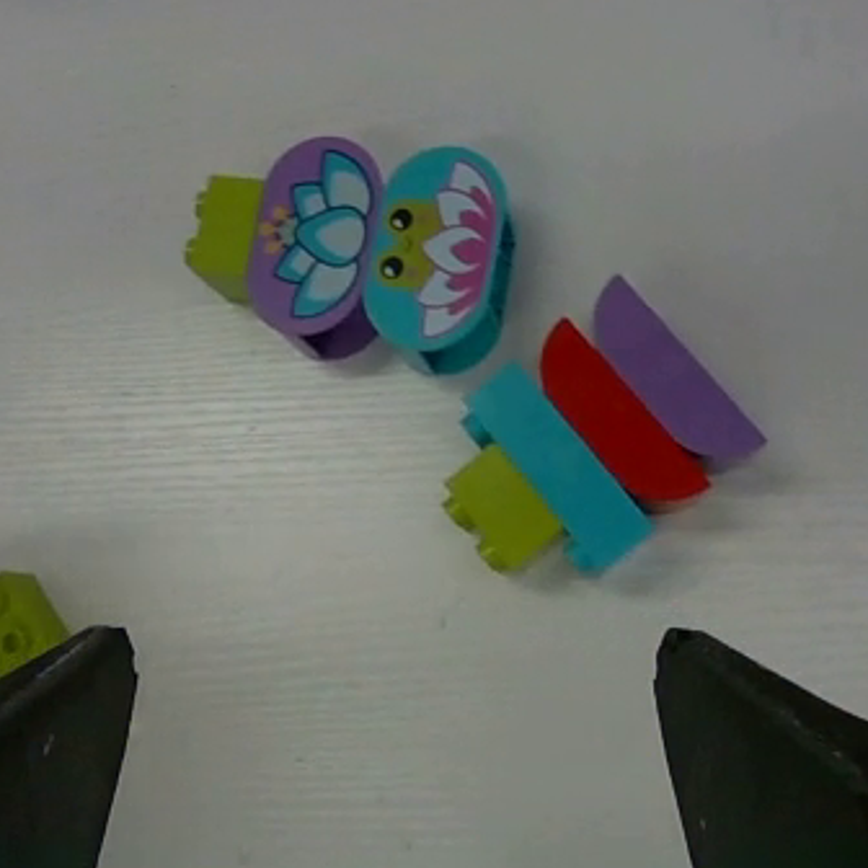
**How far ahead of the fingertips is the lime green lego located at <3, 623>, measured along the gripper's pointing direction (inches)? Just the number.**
4

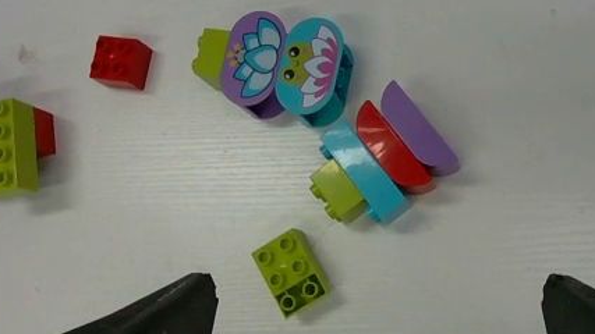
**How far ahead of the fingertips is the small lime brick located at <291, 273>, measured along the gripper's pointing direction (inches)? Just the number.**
4

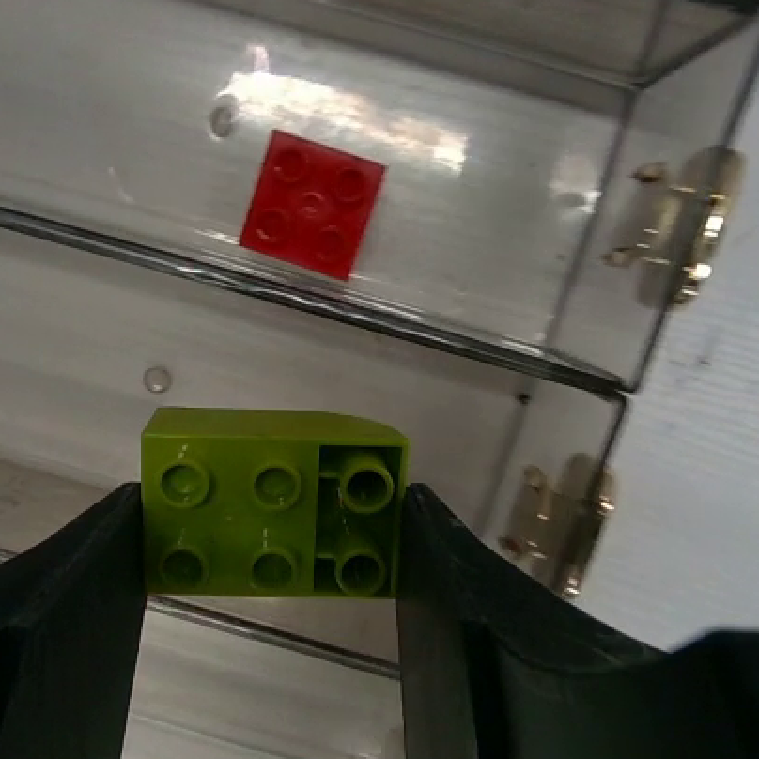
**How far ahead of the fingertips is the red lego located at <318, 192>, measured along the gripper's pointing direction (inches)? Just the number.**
3

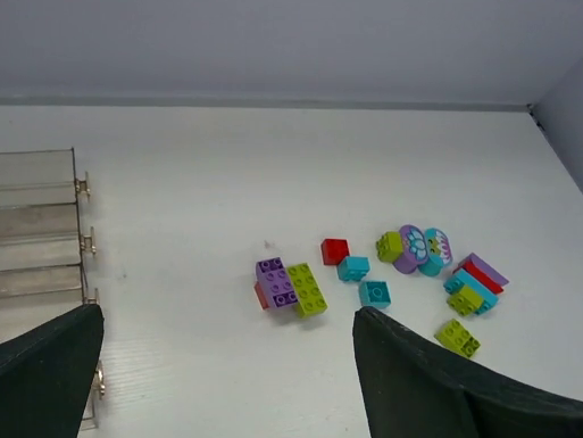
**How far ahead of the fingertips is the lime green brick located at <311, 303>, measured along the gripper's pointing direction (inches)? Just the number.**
8

